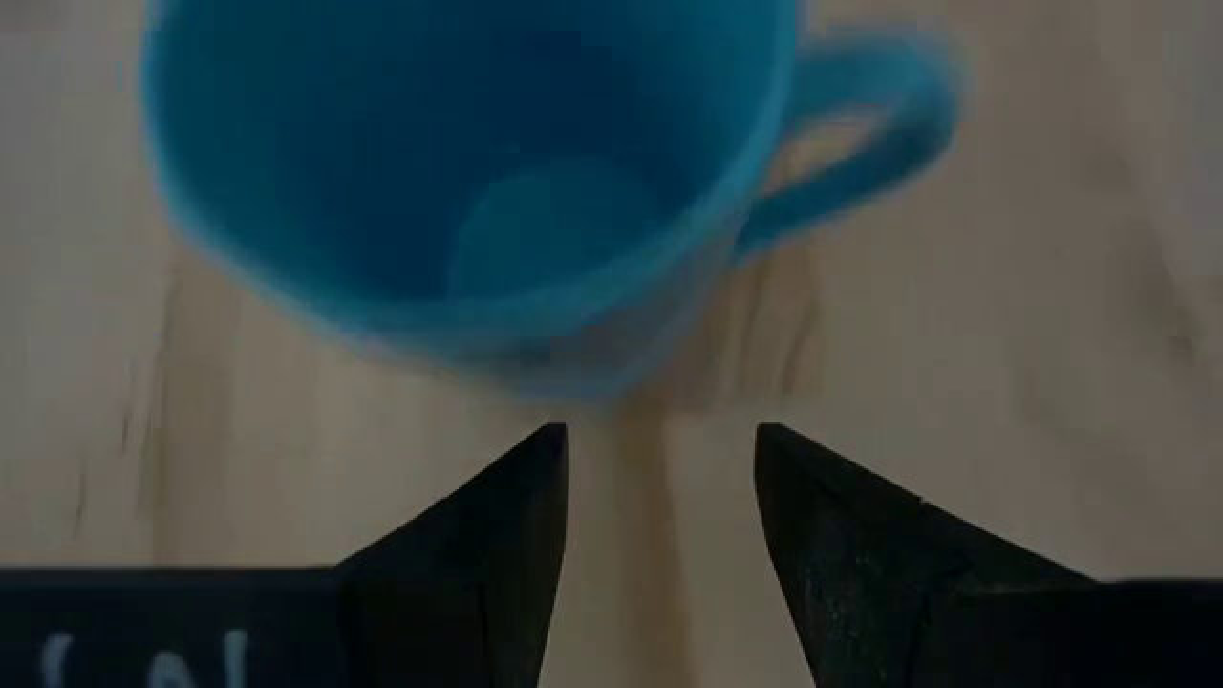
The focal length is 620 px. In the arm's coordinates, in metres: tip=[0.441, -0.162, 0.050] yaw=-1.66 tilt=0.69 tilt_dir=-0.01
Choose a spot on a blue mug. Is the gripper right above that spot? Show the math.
Blue mug: at (469, 169)
Going straight down, the gripper lands at: (670, 489)
Error right in the picture ≈ -0.046 m
Error up in the picture ≈ 0.070 m
Picture right, in the arm's axes = (cos(yaw), sin(yaw)) = (cos(-1.66), sin(-1.66)) = (-0.089, -0.996)
Picture up, in the arm's axes = (-sin(yaw), cos(yaw)) = (0.996, -0.089)
Move = error right * picture right + error up * picture up = -0.046 * (-0.089, -0.996) + 0.070 * (0.996, -0.089) = (0.074, 0.040) m
Goal = tip + move = (0.441, -0.162) + (0.074, 0.040) = (0.515, -0.122) m
Length of the move = sqrt(0.074^2 + 0.040^2) = 0.084 m
Lined up (within 0.02 m)? 0.084 >= 0.02, so no
